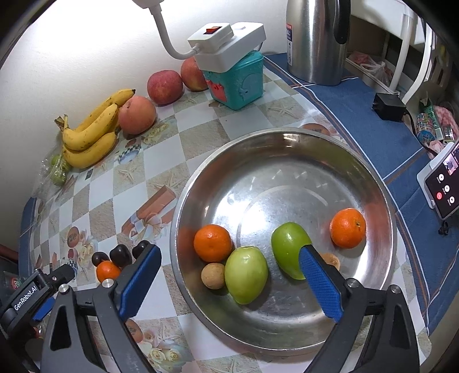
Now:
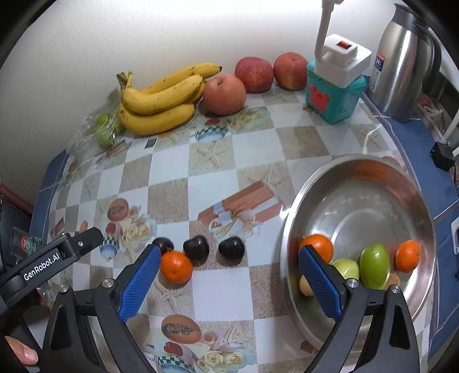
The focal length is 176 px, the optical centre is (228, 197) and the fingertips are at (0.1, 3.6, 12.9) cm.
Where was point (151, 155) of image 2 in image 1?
[89, 185]
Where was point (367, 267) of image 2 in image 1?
[276, 252]
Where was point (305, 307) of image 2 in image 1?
[216, 300]
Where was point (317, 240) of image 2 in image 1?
[208, 231]
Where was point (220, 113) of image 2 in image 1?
[135, 133]
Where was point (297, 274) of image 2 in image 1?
[198, 267]
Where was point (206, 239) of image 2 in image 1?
[126, 247]
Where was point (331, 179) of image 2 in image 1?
[223, 165]
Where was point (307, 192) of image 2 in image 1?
[192, 186]
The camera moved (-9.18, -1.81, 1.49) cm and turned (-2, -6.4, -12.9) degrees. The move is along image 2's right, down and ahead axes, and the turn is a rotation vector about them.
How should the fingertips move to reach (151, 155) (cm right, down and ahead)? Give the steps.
In image 1: (89, 185)
Lens distortion: too large to triangulate
Estimated depth ≈ 26.5 cm
Right of the camera ≈ -12.8 cm
Down from the camera ≈ -6.9 cm
Offset = (right, down, depth) - fingertips = (-12.8, -6.9, 26.5) - (0.1, 3.6, 12.9) = (-12.9, -10.5, 13.6) cm
Between the fingers? no
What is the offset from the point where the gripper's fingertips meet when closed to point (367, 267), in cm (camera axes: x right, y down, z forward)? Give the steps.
In image 1: (276, 252)
Lens distortion: too large to triangulate
Estimated depth ≈ 12.3 cm
Right of the camera ≈ 13.8 cm
Down from the camera ≈ 6.9 cm
Offset = (right, down, depth) - fingertips = (13.8, 6.9, 12.3) - (0.1, 3.6, 12.9) = (13.7, 3.3, -0.6) cm
Between the fingers? no
